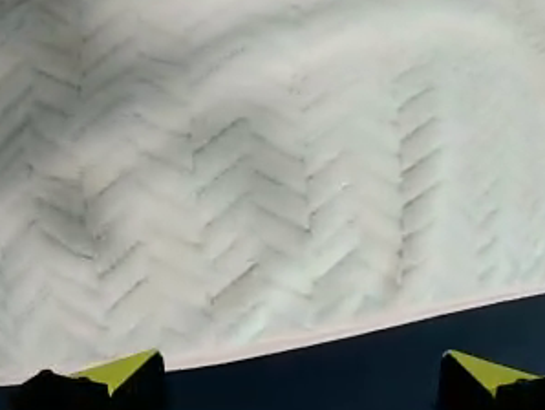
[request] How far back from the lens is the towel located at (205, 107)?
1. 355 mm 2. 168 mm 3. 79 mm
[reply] 2
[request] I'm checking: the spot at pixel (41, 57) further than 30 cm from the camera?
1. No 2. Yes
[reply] 1
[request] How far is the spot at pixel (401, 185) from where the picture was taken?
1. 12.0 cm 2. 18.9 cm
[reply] 2
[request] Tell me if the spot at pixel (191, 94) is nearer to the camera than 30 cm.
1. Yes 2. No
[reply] 1
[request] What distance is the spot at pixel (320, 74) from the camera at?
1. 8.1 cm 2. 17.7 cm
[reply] 2
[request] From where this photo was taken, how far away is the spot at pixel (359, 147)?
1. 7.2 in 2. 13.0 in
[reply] 1
